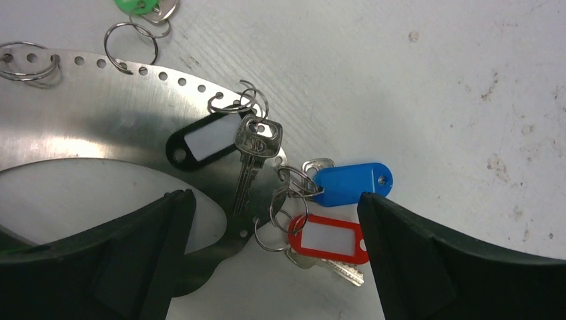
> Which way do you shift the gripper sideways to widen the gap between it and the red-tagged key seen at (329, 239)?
left
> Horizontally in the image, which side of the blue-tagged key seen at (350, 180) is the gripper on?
left
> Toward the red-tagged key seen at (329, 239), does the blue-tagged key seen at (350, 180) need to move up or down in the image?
down
